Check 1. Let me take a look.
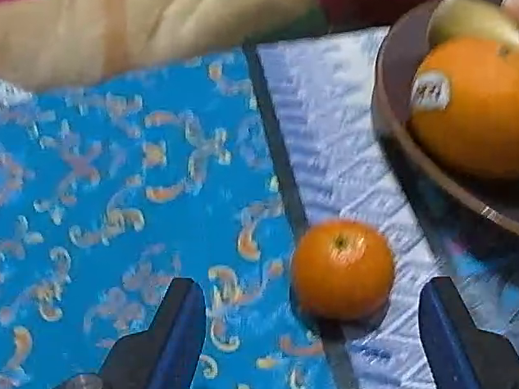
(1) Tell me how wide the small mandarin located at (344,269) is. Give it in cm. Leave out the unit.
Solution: 3.3
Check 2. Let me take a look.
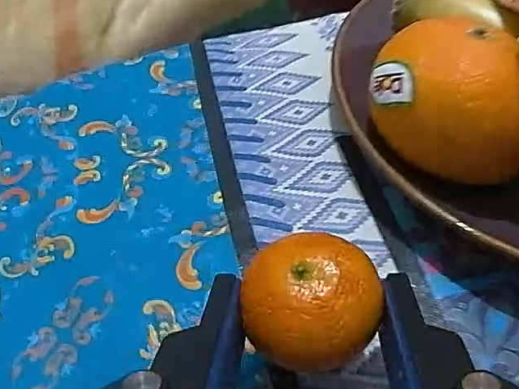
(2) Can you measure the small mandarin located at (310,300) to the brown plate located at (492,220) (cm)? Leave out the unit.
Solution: 7.3
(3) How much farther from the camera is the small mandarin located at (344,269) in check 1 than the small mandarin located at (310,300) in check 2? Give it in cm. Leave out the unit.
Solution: 4.4
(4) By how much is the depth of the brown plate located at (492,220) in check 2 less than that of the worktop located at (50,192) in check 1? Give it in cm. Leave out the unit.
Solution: 4.4
